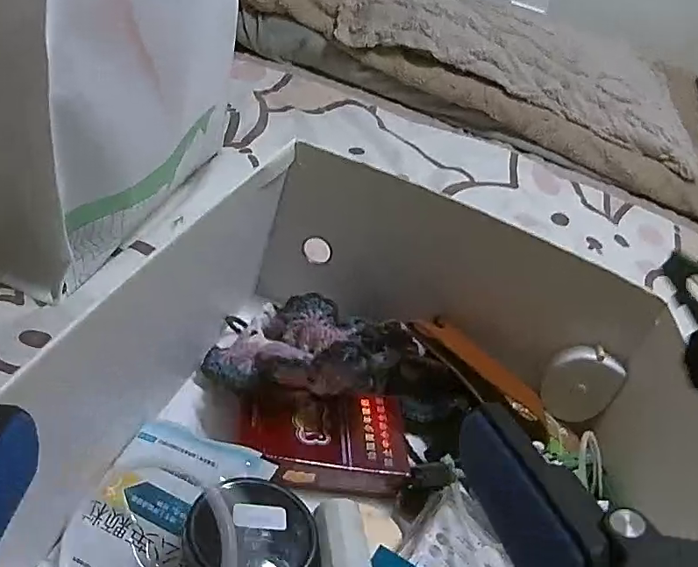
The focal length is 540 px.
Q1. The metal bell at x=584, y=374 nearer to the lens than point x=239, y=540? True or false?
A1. false

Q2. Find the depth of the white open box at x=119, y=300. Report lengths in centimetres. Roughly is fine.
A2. 16 cm

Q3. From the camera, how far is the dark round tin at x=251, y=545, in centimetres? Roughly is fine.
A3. 17 cm

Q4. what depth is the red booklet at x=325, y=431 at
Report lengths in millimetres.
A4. 260 mm

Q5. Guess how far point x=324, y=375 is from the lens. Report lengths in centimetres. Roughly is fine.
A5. 25 cm

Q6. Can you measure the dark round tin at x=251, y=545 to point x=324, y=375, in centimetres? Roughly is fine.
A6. 10 cm

